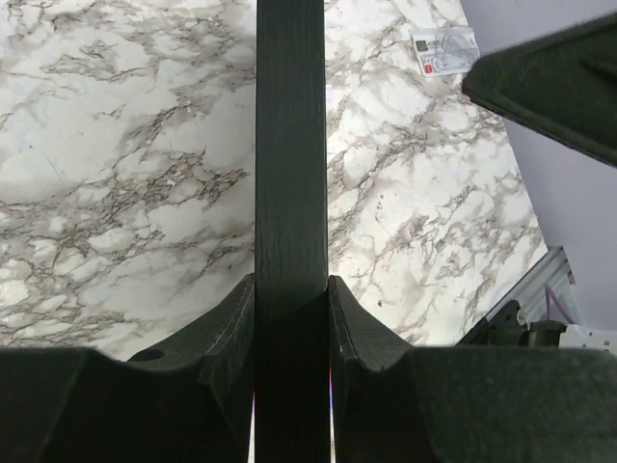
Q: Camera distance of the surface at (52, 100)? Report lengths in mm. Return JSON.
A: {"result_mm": 355}
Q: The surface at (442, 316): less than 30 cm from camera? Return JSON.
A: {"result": false}
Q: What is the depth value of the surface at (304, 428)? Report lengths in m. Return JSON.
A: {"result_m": 0.120}
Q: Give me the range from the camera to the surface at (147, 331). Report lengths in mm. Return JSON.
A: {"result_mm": 379}
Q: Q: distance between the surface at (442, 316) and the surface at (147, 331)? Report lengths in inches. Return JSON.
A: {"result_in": 17.3}
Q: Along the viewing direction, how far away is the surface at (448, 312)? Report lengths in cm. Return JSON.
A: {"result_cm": 61.3}
